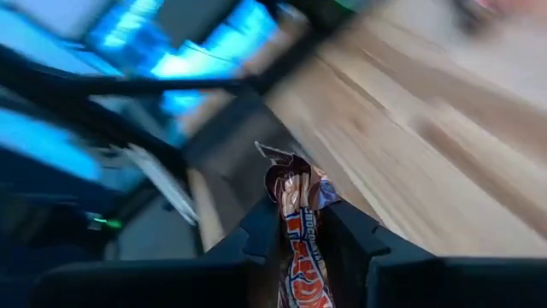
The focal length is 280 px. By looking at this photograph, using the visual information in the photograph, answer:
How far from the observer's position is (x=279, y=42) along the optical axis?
0.530 m

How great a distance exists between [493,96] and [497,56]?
5.4 cm

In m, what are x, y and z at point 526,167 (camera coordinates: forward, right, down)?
(0.238, 0.215, 0.011)

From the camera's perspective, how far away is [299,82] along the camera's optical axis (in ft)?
1.544

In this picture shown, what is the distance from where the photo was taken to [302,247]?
90mm

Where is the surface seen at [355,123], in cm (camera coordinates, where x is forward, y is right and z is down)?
(36.2, 10.1, -4.1)

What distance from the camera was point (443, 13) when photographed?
367mm

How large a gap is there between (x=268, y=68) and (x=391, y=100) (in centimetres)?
23.8

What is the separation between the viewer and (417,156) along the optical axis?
0.972ft

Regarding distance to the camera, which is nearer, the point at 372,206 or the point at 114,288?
the point at 114,288

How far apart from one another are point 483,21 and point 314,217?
37.6cm

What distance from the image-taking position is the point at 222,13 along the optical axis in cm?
68.4

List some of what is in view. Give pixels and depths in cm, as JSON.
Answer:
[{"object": "brown bar", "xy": [301, 248], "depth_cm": 9.0}]

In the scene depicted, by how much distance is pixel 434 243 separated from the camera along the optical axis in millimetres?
250

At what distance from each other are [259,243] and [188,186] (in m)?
0.459

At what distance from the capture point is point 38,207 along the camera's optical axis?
50.5 cm

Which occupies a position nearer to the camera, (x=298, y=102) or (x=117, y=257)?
(x=298, y=102)

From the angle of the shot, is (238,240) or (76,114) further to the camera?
(76,114)
